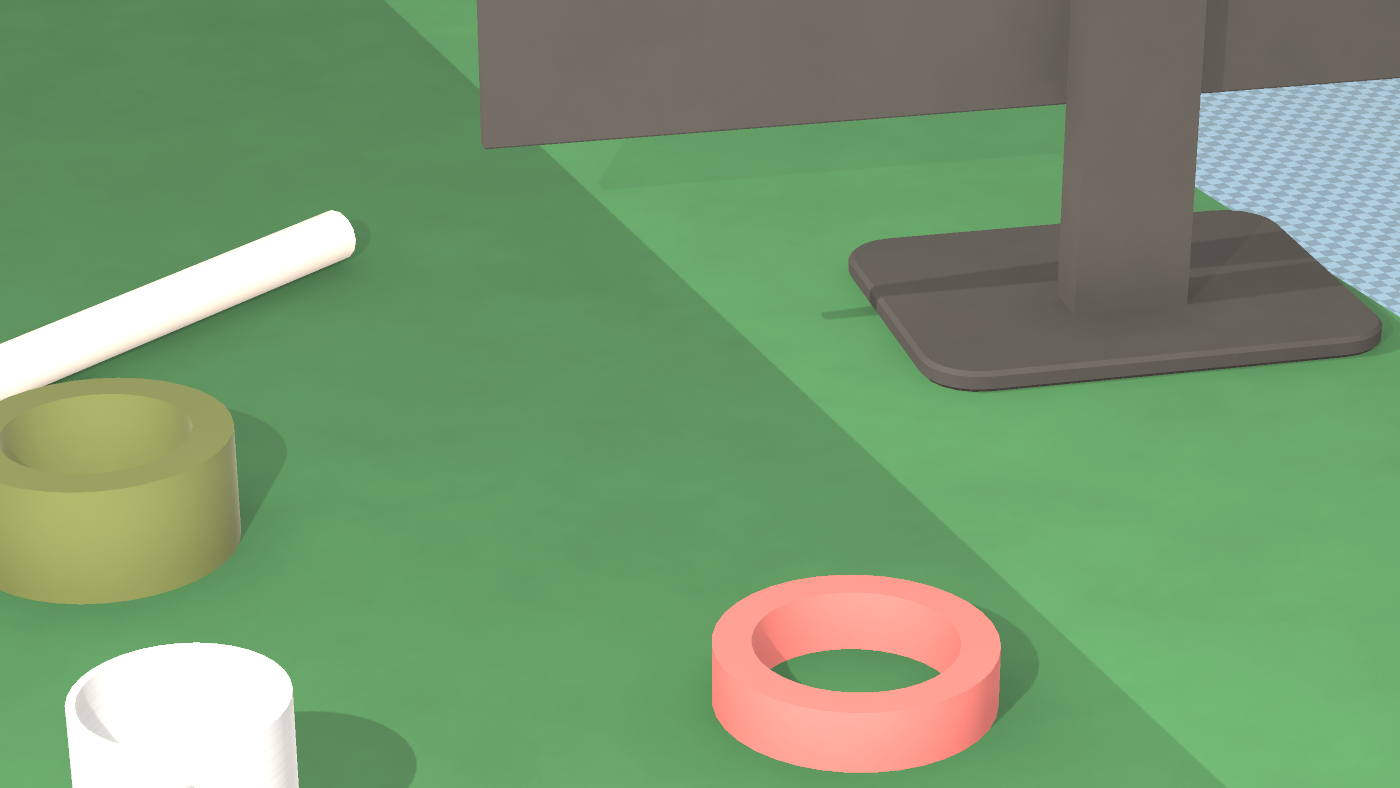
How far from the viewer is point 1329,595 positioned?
4.063ft

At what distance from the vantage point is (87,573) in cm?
122.9

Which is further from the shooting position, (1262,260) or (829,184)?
(829,184)

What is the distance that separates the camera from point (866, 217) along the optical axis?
161.5 centimetres

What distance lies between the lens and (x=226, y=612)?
122.8 centimetres

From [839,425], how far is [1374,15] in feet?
1.071

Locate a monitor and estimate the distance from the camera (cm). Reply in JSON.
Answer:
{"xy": [982, 59], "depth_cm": 143.8}

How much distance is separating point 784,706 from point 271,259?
1.606 ft

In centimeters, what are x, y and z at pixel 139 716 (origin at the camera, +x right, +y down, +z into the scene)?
(-18.1, 10.4, 103.1)

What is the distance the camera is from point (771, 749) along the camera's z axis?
1.126 meters

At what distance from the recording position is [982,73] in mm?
1441

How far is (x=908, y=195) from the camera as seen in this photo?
1.644m

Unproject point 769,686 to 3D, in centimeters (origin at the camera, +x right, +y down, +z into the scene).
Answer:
(2.5, 10.3, 112.5)

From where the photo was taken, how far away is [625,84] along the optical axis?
140.5cm

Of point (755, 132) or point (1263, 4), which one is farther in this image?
point (755, 132)

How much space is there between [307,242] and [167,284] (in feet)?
0.281

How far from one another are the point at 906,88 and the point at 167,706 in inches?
21.15

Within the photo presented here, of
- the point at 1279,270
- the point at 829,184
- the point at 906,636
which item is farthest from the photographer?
the point at 829,184
